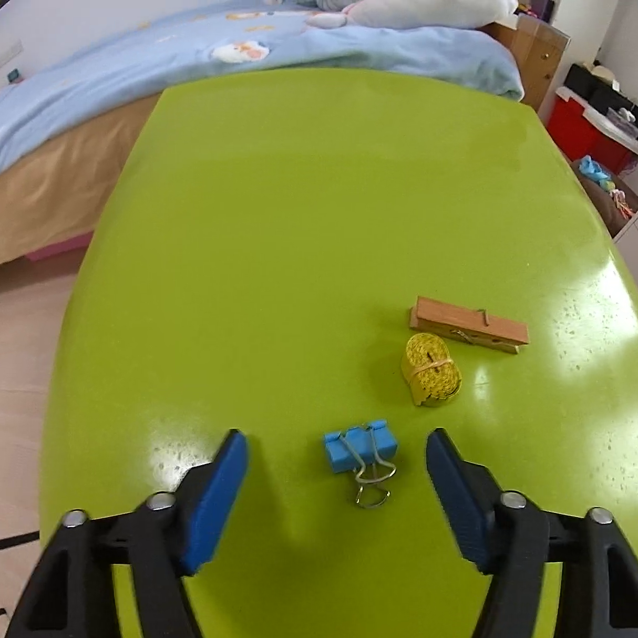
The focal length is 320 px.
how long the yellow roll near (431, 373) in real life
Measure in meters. 0.031 meters
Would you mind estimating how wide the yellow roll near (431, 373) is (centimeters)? 2.1 centimeters
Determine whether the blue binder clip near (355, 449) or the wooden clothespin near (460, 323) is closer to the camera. The blue binder clip
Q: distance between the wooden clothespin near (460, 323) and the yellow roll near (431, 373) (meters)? 0.030 meters
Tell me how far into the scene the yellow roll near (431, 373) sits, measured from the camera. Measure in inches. 4.9 inches
